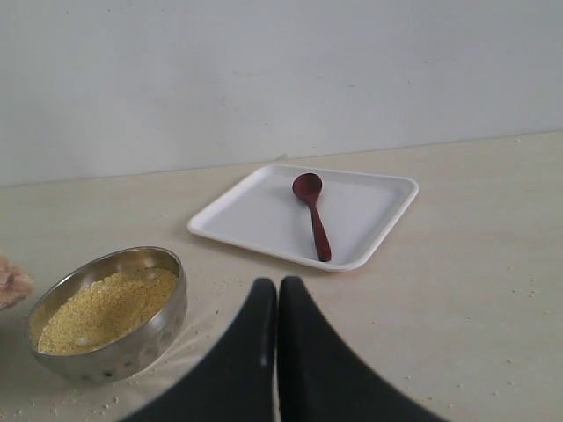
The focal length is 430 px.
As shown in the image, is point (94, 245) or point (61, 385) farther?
point (94, 245)

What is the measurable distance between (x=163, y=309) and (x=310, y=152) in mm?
418

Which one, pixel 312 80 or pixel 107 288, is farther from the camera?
pixel 312 80

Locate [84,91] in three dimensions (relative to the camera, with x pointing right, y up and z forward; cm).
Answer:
(-32.9, 17.0, 73.6)

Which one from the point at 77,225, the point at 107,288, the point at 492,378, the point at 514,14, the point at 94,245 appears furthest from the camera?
the point at 77,225

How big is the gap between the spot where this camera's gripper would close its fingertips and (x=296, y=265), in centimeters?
35.3

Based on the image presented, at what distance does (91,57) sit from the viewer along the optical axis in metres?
0.699

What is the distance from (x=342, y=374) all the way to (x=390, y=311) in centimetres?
33.4

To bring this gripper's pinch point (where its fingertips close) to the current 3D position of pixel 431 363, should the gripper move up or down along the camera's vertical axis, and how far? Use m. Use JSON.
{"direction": "down", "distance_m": 0.098}

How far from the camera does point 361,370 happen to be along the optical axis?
74mm

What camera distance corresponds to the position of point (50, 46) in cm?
70.2

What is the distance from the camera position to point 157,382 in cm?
37.2

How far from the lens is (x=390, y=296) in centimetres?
40.3

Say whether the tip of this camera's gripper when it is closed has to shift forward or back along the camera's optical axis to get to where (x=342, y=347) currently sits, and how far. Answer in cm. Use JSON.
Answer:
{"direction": "back", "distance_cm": 3.8}

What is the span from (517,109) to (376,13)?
23.6 cm

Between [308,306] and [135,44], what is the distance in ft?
2.192

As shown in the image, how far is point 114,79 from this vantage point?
2.337 ft

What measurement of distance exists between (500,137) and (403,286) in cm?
34.1

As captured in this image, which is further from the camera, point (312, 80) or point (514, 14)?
point (312, 80)

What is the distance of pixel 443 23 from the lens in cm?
56.8

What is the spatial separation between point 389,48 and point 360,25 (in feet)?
0.167

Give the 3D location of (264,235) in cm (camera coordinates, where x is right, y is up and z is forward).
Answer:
(-1.9, -5.2, 53.2)

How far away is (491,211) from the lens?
0.483m

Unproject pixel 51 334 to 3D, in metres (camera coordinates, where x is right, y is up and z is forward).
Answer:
(-0.199, -0.124, 0.383)

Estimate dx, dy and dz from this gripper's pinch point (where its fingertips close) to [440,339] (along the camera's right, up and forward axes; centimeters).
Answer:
(12.9, -8.6, 23.0)

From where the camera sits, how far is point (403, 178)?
1.848 ft

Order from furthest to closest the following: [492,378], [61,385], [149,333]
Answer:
[61,385] > [149,333] > [492,378]
